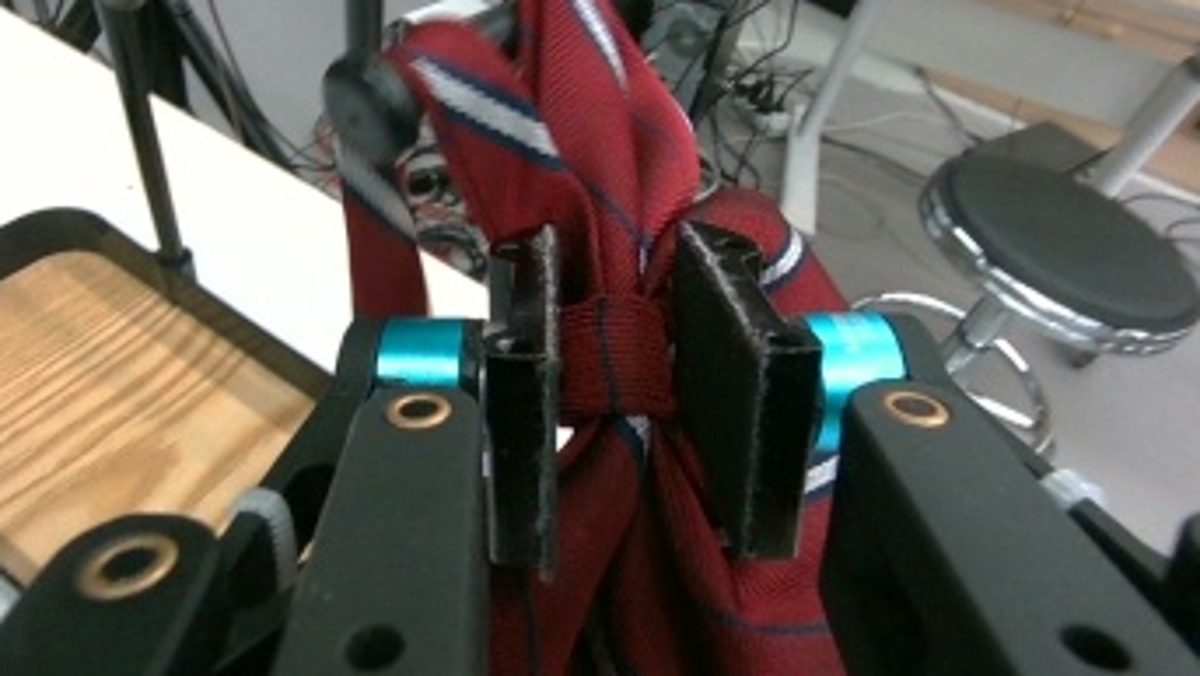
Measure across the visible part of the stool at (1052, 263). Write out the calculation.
Physical span: about 26.4 cm
Edges: (975, 360), (1107, 196)
Span in the image = sqrt((1107 - 975)^2 + (360 - 196)^2) = 211 px
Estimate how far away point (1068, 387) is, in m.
1.362
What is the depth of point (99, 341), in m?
0.265
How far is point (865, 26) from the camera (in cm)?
151.0
